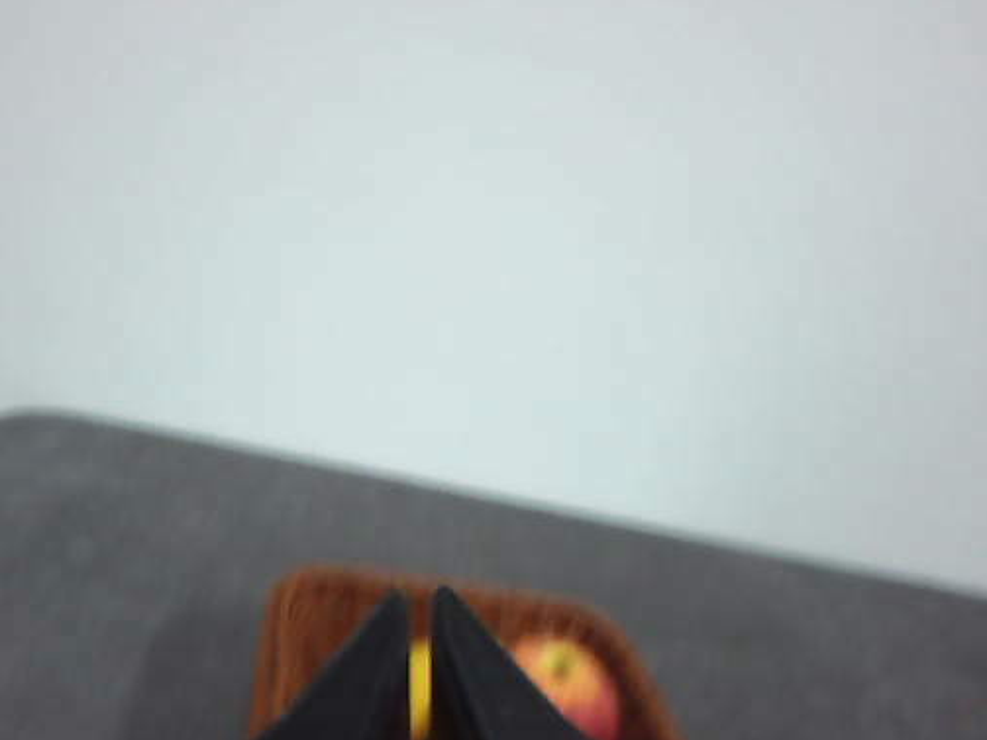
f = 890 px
Straight-line distance, gripper fingertips to the red-orange fruit at 573,691? Tell me briefly.
From the fingertips, the distance to the red-orange fruit at 573,691 comes to 0.304 metres.
Is the basket at 311,646 less than 0.2 metres away from the gripper tips or not? Answer yes or no.
No
